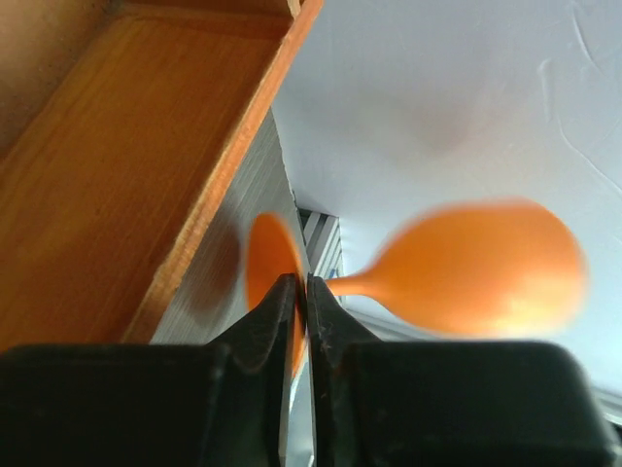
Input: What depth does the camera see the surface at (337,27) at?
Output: around 212 millimetres
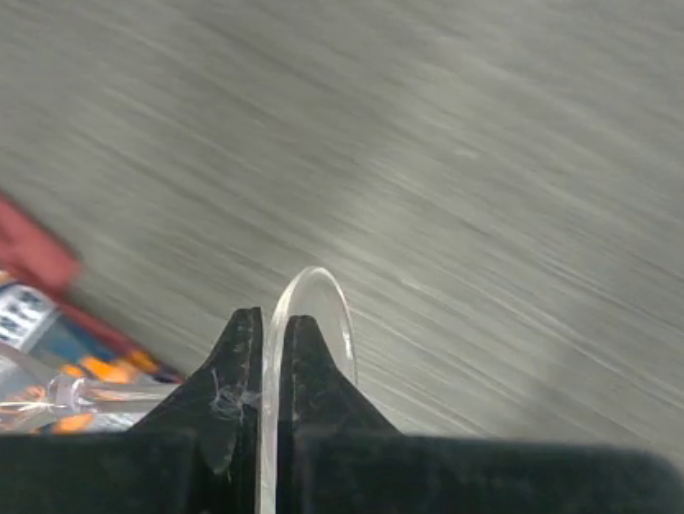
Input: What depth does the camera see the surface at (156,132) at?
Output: around 317 millimetres
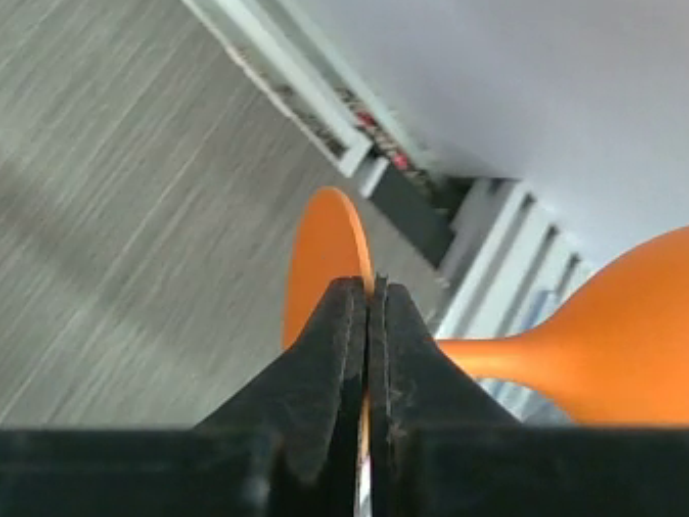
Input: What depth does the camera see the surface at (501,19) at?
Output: around 311 millimetres
